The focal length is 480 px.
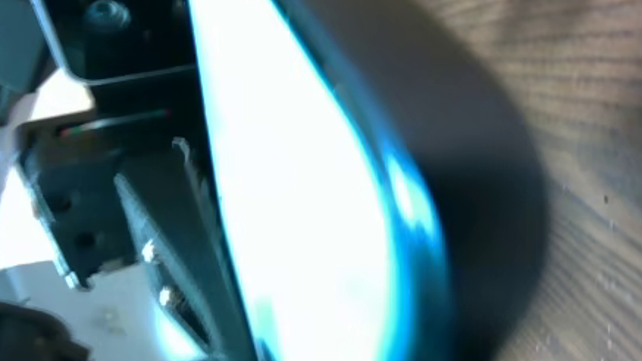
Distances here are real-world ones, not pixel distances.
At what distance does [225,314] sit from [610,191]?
4.49 inches

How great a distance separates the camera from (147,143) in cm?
13.6

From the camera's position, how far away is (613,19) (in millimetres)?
130

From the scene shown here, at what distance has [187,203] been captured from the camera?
0.407 ft

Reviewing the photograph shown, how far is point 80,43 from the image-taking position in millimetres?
111

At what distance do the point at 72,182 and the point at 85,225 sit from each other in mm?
13

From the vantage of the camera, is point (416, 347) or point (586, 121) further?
point (586, 121)

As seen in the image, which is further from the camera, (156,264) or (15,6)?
(15,6)

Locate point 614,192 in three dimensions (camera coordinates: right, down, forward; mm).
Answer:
(86, 4, 136)

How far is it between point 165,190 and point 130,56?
0.112ft

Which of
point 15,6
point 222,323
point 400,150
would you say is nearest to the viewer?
point 400,150

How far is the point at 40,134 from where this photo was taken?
0.455ft

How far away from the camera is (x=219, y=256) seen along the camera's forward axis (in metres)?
0.117

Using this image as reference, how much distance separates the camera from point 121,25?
0.111 meters

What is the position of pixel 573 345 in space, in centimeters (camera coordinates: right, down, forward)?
(8.9, 5.8, 16.2)

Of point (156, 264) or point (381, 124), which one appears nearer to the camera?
point (381, 124)

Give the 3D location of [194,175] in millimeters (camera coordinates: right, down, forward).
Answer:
(-34, -1, 131)

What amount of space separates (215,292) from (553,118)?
12.5cm

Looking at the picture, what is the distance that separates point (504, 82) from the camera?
0.188 m

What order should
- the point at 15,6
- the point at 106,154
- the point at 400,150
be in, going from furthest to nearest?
the point at 15,6 > the point at 106,154 > the point at 400,150

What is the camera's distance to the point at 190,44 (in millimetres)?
123

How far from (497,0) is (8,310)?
362 millimetres

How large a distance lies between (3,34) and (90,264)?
9.7 centimetres
